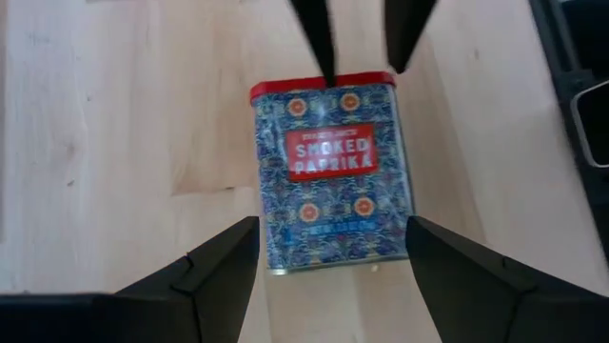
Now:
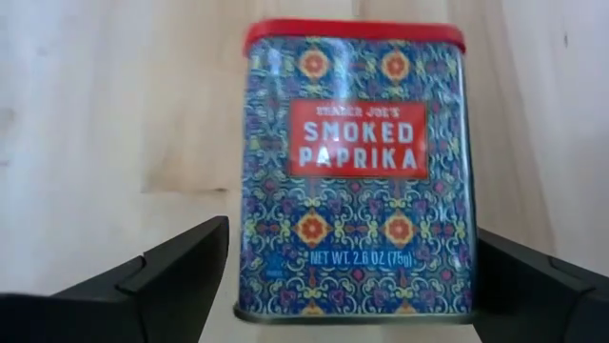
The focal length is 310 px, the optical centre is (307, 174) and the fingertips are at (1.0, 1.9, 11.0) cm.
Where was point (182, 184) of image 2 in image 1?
[200, 186]
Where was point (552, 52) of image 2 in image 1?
[467, 65]
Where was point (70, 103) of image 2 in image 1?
[114, 134]
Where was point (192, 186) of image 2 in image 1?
[208, 187]
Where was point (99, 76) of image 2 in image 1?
[133, 113]
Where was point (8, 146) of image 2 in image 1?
[71, 169]
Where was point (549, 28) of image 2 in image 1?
[464, 47]
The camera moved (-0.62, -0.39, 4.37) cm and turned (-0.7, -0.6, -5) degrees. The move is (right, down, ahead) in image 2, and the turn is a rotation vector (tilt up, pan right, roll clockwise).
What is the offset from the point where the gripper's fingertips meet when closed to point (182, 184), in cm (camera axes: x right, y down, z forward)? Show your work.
Same point in image 1: (200, 186)
Lens distortion: small
With the camera's turn undone = (200, 186) rotated by (0.7, 0.6, 5) degrees = (203, 173)
Parallax in x = 203 - 182 = 21 px
Pixels from centre = 203 - 307 = -104 px
Depth = (focal length × move right - pixels from centre × move ahead) / parallax = (310 × (-0.62) - (-104) × 4.37) / 21 = (-192.2 - (-454.48)) / 21 = 262.28 / 21 = 12.5 cm
Right of the camera = (x - centre x) × depth / focal length = (182 - 307) × 12.5 / 310 = -5.0 cm
Down from the camera = (y - centre y) × depth / focal length = (184 - 174) × 12.5 / 310 = 0.4 cm
Offset = (right, down, depth) - fingertips = (-5.0, 0.4, 12.5) - (1.0, 1.9, 11.0) = (-6.0, -1.5, 1.5) cm
Between the fingers? no
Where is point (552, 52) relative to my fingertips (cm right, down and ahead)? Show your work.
Same point in image 1: (467, 65)
Lens distortion: small
With the camera's turn undone = (467, 65) rotated by (0.7, 0.6, 5) degrees = (481, 75)
Parallax in x = 481 - 552 = -71 px
Pixels from centre = 481 - 307 = 174 px
Depth = (focal length × move right - pixels from centre × move ahead) / parallax = (310 × (-0.62) - 174 × 4.37) / (-71) = (-192.2 - 760.38) / (-71) = -952.58 / (-71) = 13.4 cm
Right of the camera ≈ 10.8 cm
Down from the camera ≈ -5.3 cm
Offset = (right, down, depth) - fingertips = (10.8, -5.3, 13.4) - (1.0, 1.9, 11.0) = (9.8, -7.2, 2.4) cm
Between the fingers? no
